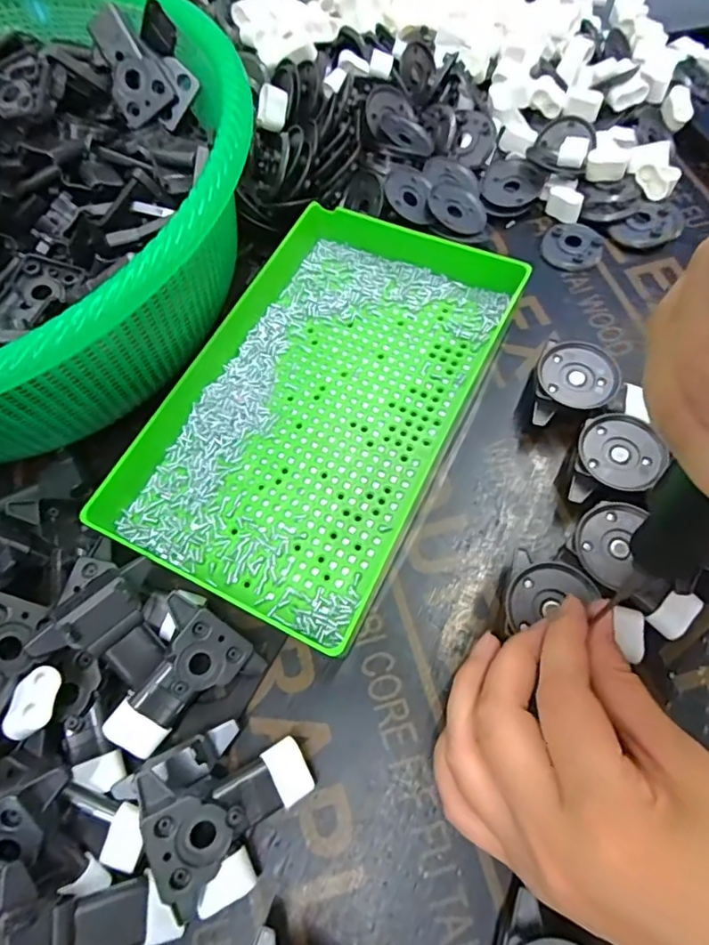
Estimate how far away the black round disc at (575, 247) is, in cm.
36.1
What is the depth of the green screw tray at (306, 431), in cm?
30.4
